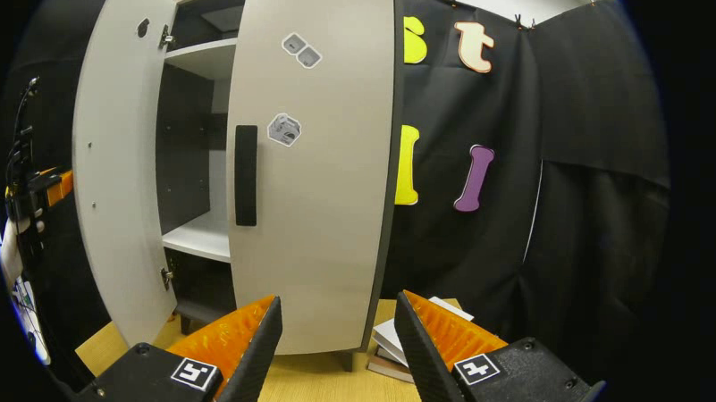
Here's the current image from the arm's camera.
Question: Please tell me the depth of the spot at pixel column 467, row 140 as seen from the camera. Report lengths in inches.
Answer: about 37.4 in

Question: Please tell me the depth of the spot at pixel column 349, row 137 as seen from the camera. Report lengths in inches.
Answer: about 15.0 in

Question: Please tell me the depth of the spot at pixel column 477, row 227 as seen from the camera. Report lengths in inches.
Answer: about 40.9 in

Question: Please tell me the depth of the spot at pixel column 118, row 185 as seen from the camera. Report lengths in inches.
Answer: about 12.7 in

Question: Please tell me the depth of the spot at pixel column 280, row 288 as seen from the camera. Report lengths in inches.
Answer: about 16.9 in

